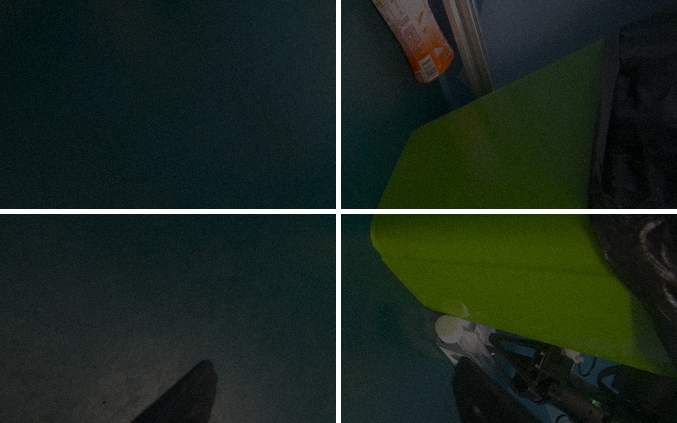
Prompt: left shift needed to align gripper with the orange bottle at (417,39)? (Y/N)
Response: N

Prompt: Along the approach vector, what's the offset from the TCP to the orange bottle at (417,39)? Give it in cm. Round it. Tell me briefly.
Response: Approx. 36 centimetres.

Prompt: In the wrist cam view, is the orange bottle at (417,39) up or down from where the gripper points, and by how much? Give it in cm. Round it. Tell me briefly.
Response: Around 17 centimetres up, I think.

